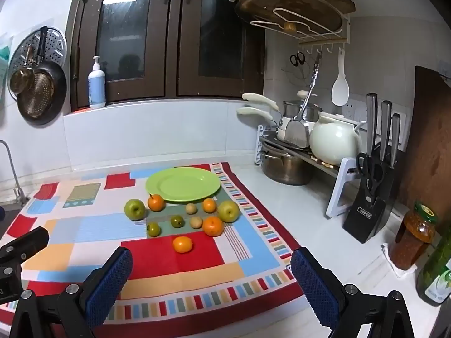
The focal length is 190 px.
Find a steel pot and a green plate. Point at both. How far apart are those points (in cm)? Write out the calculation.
Steel pot: at (284, 168), depth ≈ 59.7 cm
Green plate: at (180, 185), depth ≈ 57.4 cm
Gap across the image ≈ 33.7 cm
Depth gap = 59.7 - 57.4 = 2.3 cm
Distance = √(gap across the image² + depth gap²) = √(33.7² + 2.3²) = 33.8 cm
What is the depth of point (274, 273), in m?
0.300
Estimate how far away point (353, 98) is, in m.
0.457
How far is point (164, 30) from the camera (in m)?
0.498
